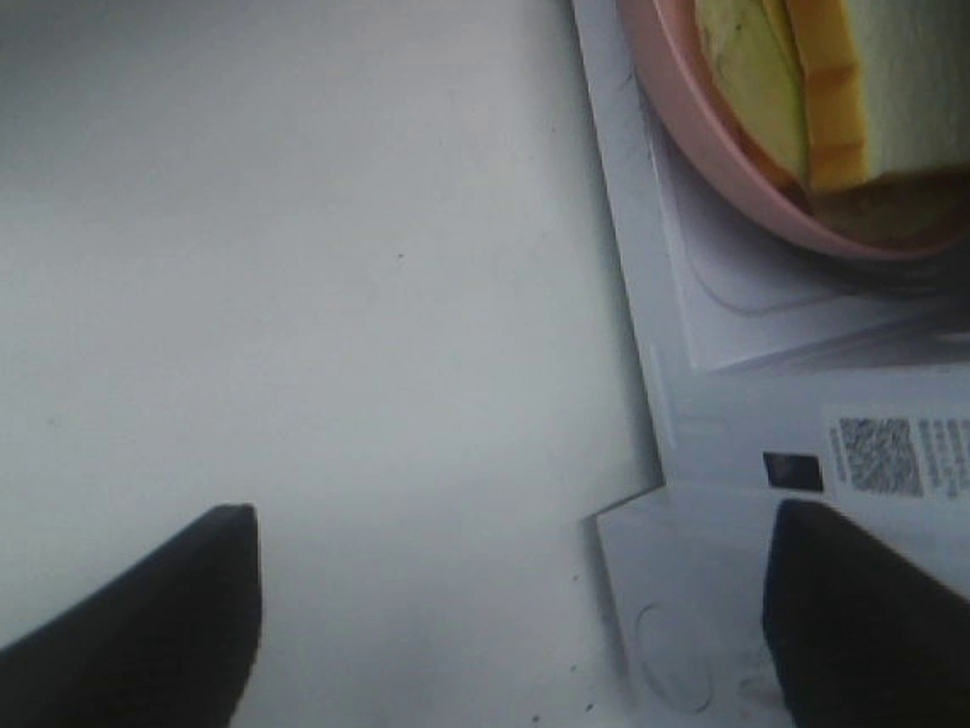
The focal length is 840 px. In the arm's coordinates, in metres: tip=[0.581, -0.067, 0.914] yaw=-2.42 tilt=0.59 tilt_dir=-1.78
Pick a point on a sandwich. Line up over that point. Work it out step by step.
Sandwich: at (889, 72)
Spot straight below the gripper: (248, 431)
Error right in the image ~ 0.187 m
Error up in the image ~ 0.117 m
Image right, in the arm's axes = (cos(yaw), sin(yaw)) = (cos(-2.42), sin(-2.42)) = (-0.751, -0.661)
Image up, in the arm's axes = (-sin(yaw), cos(yaw)) = (0.661, -0.751)
Move = error right * image right + error up * image up = 0.187 * (-0.751, -0.661) + 0.117 * (0.661, -0.751) = (-0.063, -0.211) m
Goal = tip + move = (0.581, -0.067) + (-0.063, -0.211) = (0.518, -0.278) m
Length of the move = sqrt((-0.063)**2 + (-0.211)**2) = 0.220 m
Lined up to begin with (within 0.02 m)? 0.220 >= 0.02, so no
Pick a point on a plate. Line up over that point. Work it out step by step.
Plate: at (719, 156)
Spot straight below the gripper: (248, 431)
Error right in the image ~ 0.133 m
Error up in the image ~ 0.088 m
Image right, in the arm's axes = (cos(yaw), sin(yaw)) = (cos(-2.42), sin(-2.42)) = (-0.751, -0.661)
Image up, in the arm's axes = (-sin(yaw), cos(yaw)) = (0.661, -0.751)
Move = error right * image right + error up * image up = 0.133 * (-0.751, -0.661) + 0.088 * (0.661, -0.751) = (-0.042, -0.154) m
Goal = tip + move = (0.581, -0.067) + (-0.042, -0.154) = (0.539, -0.221) m
Length of the move = sqrt((-0.042)**2 + (-0.154)**2) = 0.160 m
Lined up to begin with (within 0.02 m)? 0.160 >= 0.02, so no
